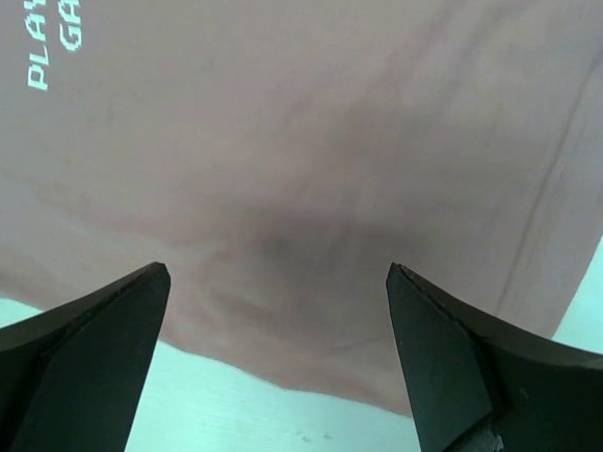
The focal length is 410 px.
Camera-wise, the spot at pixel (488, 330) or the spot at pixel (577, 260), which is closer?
The spot at pixel (488, 330) sits closer.
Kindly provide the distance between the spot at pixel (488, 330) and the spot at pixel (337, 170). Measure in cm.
Somewhere around 14.1 cm.
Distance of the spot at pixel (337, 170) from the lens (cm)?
Roughly 21.6 cm.
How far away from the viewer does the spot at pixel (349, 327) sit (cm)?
Roughly 24.7 cm.
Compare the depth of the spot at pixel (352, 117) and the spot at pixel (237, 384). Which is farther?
the spot at pixel (237, 384)
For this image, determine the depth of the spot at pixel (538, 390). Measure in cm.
6.0 cm or so.
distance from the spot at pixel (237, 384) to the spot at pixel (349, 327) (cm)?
roughly 9.4 cm
